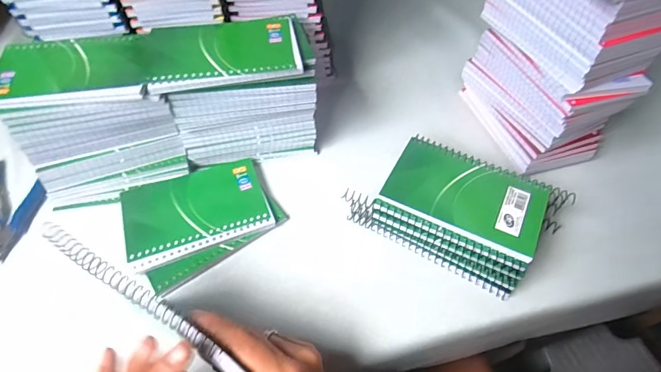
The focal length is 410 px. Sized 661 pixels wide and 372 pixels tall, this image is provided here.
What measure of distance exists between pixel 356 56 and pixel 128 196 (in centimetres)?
33.0

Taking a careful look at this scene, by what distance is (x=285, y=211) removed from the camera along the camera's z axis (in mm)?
396

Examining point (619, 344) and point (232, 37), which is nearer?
point (232, 37)

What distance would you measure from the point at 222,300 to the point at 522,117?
337mm

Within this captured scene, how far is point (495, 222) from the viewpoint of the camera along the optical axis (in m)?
0.337

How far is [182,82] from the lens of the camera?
34.2 centimetres

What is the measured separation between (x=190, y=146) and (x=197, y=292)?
0.476 ft

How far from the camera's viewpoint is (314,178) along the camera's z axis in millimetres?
422

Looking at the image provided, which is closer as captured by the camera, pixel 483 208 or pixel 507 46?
pixel 483 208

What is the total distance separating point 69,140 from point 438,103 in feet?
1.279

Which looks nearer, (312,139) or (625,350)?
(312,139)

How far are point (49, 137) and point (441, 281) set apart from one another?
0.364m

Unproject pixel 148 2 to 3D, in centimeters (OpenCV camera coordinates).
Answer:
(-17.4, -17.6, 38.6)

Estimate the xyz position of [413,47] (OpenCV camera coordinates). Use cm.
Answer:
(11.5, -19.2, 56.4)

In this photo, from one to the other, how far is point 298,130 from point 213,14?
0.142 metres

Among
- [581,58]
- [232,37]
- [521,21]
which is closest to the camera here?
[581,58]

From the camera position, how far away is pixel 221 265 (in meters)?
0.362

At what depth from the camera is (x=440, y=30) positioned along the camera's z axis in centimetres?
59.4

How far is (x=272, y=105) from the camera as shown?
0.380 meters

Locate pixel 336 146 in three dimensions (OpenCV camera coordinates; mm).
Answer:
(7, -44, 450)

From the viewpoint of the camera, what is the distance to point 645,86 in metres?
0.353

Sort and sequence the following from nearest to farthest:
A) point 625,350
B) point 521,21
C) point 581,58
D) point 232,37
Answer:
point 581,58
point 521,21
point 232,37
point 625,350

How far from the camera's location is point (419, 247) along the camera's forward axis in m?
0.360
